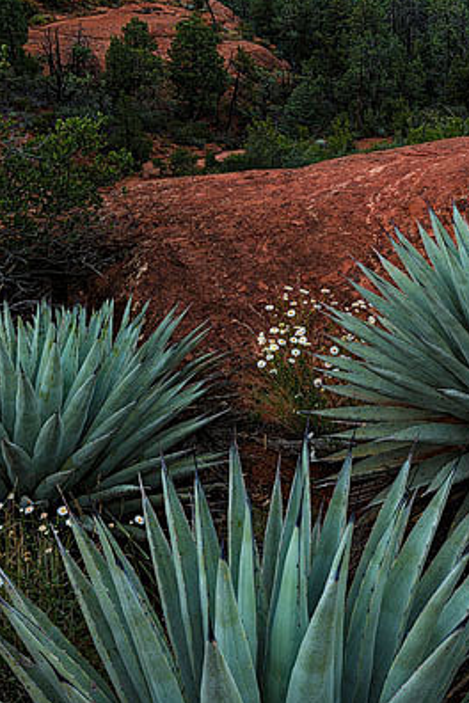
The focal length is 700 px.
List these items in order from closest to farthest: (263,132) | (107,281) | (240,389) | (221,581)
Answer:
1. (221,581)
2. (240,389)
3. (107,281)
4. (263,132)

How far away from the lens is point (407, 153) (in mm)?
6728

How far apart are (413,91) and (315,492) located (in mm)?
22922

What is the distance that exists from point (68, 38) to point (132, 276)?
22628 mm

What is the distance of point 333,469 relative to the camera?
3304 mm

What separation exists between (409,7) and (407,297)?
96.2ft

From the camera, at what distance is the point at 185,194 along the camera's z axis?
23.1ft

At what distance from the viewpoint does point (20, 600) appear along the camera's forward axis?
1740mm

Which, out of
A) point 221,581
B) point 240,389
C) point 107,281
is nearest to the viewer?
point 221,581

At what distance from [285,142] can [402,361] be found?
34.8 feet

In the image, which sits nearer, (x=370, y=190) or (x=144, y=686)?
(x=144, y=686)

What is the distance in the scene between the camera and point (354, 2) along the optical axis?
28784 mm

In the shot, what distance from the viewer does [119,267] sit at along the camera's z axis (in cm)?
572

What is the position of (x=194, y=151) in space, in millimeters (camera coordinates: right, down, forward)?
(-1069, -5314, 17998)

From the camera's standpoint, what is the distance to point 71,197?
19.2 feet

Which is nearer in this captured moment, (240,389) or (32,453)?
(32,453)

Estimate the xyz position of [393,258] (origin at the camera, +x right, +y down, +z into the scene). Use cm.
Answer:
(115, -68, 492)

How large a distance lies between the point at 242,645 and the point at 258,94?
2463 cm

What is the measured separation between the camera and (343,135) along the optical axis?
12.2m

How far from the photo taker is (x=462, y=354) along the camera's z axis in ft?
9.52

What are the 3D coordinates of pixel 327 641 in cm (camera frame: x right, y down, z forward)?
(17, 48, 134)

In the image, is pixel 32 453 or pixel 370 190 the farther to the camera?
pixel 370 190

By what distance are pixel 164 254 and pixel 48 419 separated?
2876 mm
